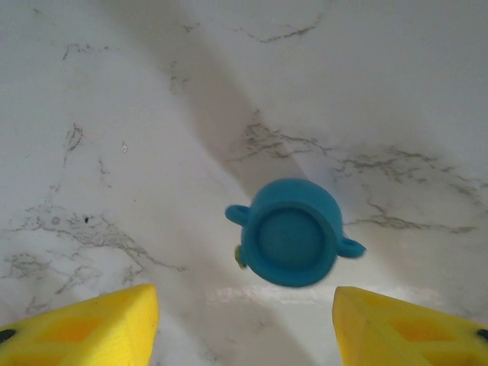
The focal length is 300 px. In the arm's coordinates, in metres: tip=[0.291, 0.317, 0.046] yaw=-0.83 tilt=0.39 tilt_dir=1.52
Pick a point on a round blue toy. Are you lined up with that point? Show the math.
Round blue toy: pixel (294, 242)
Spot straight below the gripper: (267, 262)
Offset right in the image ≈ 0.016 m
Offset up in the image ≈ 0.025 m
Image right, in the arm's axes = (cos(yaw), sin(yaw)) = (cos(-0.83), sin(-0.83)) = (0.675, -0.738)
Image up, in the arm's axes = (-sin(yaw), cos(yaw)) = (0.738, 0.675)
Move = offset right × image right + offset up × image up = 0.016 × (0.675, -0.738) + 0.025 × (0.738, 0.675) = (0.029, 0.005) m
Goal = tip + move = (0.291, 0.317) + (0.029, 0.005) = (0.320, 0.322) m
Length of the move = √(0.029² + 0.005²) = 0.029 m
Lined up (within 0.02 m)? 0.029 ≥ 0.02, so no
